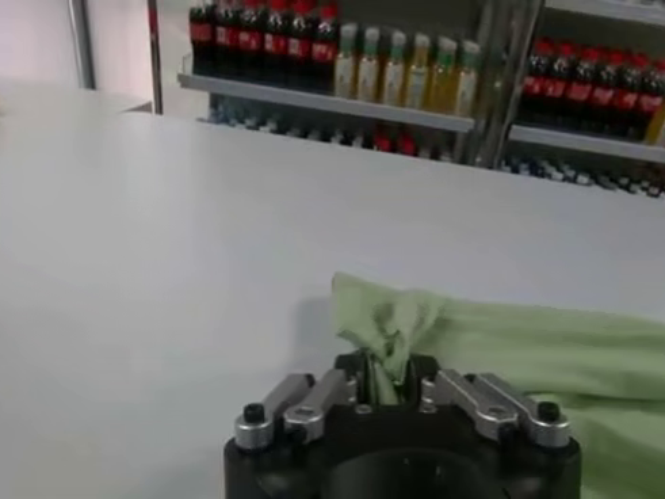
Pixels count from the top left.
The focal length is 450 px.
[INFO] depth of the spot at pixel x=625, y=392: 24 centimetres
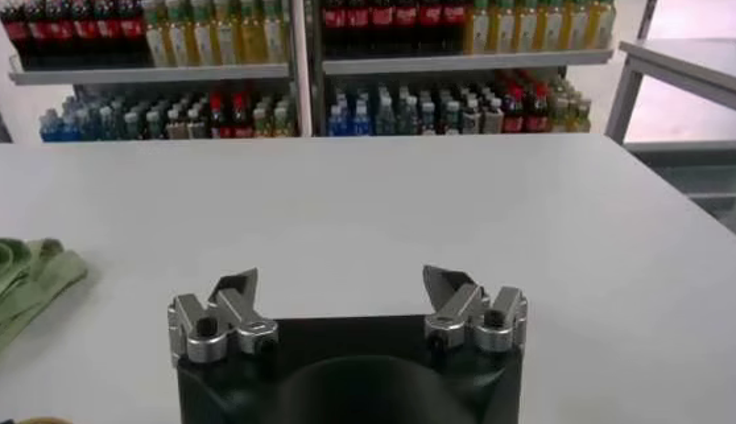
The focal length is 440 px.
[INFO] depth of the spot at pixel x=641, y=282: 36 centimetres
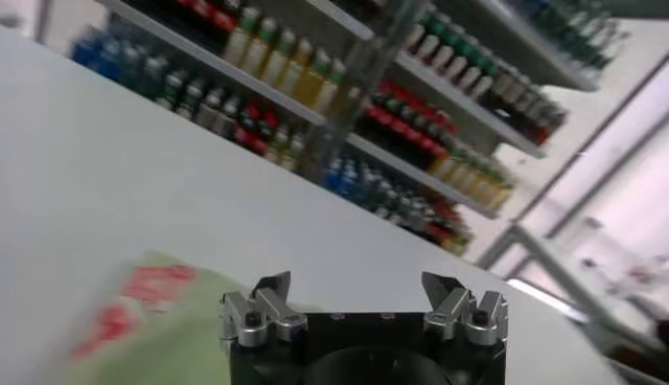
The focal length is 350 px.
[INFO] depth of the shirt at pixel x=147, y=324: 25 centimetres
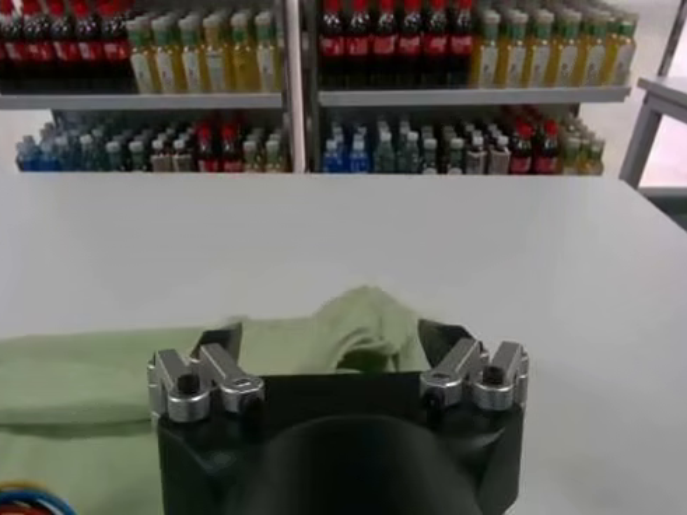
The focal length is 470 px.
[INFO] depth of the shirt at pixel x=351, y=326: 33 centimetres
